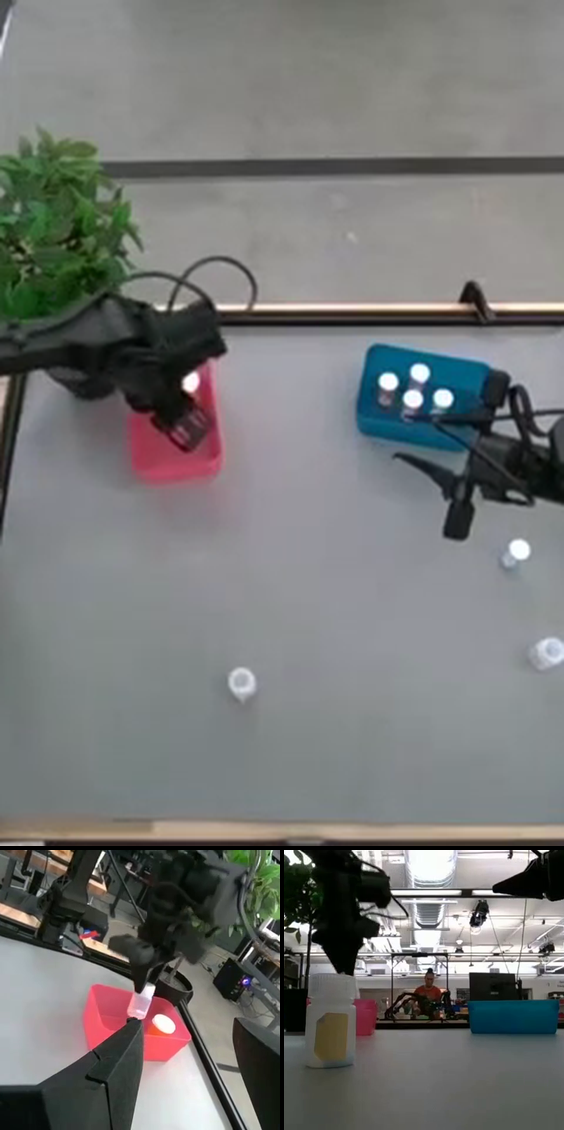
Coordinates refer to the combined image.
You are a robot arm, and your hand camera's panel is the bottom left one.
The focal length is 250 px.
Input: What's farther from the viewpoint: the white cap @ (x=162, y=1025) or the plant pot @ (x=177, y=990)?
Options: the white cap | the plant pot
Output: the plant pot
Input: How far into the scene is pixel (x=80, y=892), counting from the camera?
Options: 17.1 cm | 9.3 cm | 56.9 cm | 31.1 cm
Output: 56.9 cm
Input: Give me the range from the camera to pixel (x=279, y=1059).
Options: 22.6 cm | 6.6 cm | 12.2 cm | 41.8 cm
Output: 6.6 cm
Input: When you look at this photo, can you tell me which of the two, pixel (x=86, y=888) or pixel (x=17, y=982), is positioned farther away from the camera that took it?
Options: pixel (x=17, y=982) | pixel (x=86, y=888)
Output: pixel (x=86, y=888)
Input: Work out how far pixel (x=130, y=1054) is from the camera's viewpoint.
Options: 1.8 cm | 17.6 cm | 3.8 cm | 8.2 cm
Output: 8.2 cm
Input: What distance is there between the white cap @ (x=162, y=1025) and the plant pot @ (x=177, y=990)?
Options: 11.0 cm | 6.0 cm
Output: 11.0 cm
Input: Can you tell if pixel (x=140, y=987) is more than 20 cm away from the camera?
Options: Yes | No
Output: Yes
